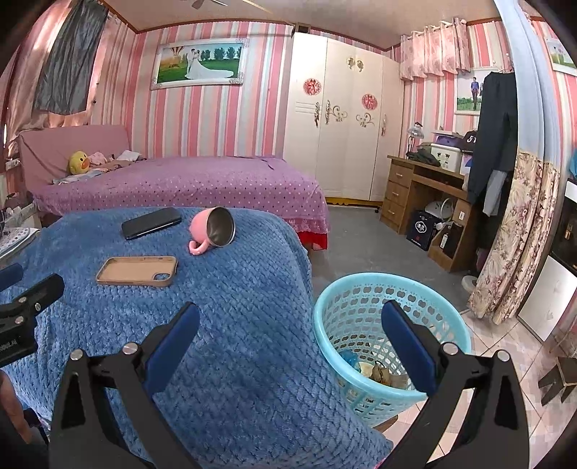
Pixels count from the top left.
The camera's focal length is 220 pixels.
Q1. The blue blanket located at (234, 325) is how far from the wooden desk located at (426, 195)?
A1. Looks like 220.4cm.

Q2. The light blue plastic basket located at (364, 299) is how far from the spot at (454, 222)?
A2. Looks like 150.5cm.

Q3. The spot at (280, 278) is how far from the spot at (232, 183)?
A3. Looks like 88.3cm.

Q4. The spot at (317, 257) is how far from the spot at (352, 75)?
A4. Looks like 230.1cm.

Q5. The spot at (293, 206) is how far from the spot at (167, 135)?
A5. Looks like 251.8cm.

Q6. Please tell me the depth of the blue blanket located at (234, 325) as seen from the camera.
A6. I'd say 24.8cm.

